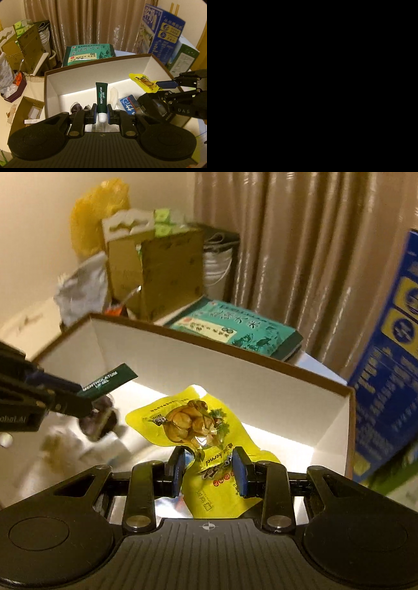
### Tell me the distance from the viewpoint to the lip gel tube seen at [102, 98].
14.3cm

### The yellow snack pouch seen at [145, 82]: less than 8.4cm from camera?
no

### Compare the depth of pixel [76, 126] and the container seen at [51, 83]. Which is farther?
the container seen at [51, 83]

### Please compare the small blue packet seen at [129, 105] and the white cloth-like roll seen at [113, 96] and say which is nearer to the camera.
the small blue packet

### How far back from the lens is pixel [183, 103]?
10.2cm

